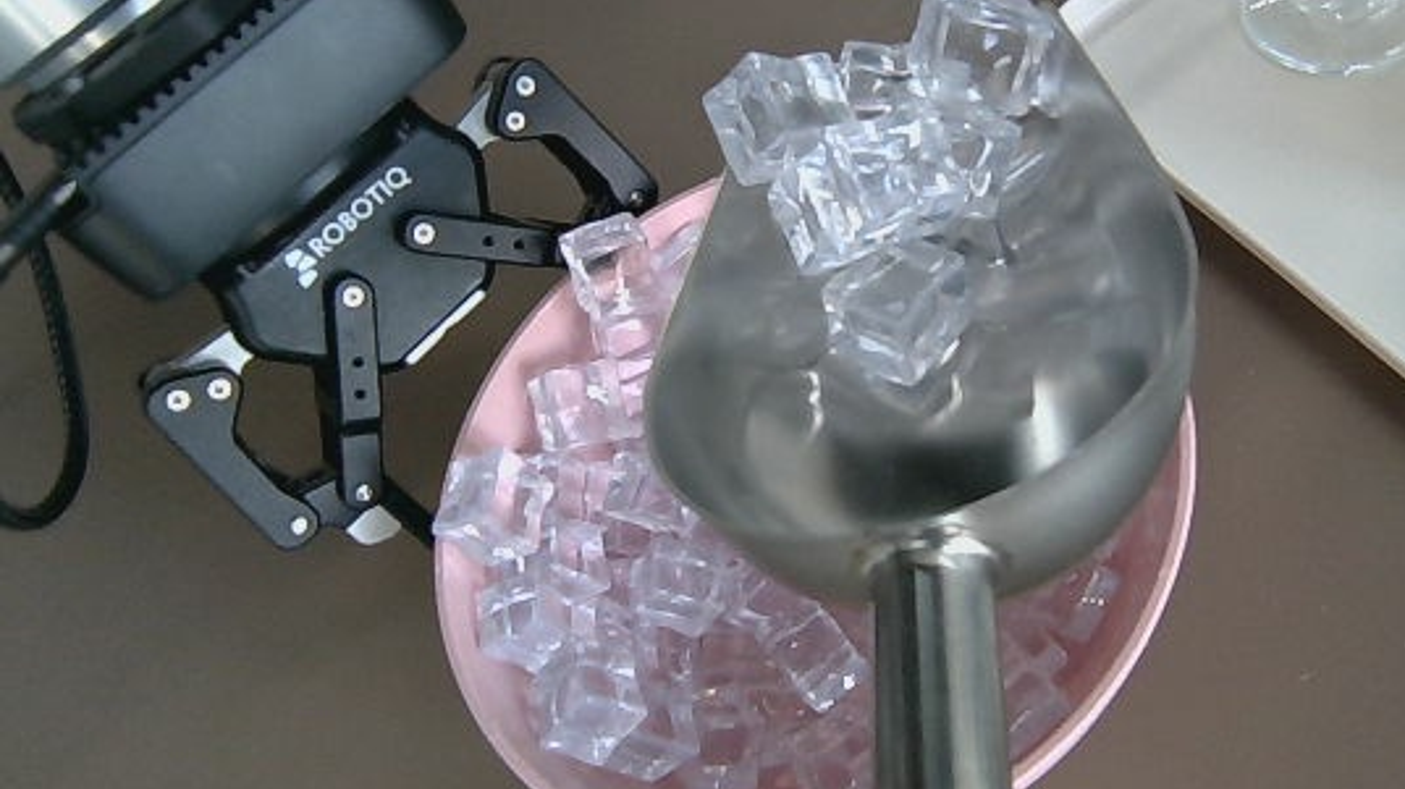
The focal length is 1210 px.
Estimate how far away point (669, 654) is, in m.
0.346
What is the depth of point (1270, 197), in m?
0.417
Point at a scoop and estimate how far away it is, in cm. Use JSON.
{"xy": [929, 507], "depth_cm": 13.2}
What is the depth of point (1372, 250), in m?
0.397
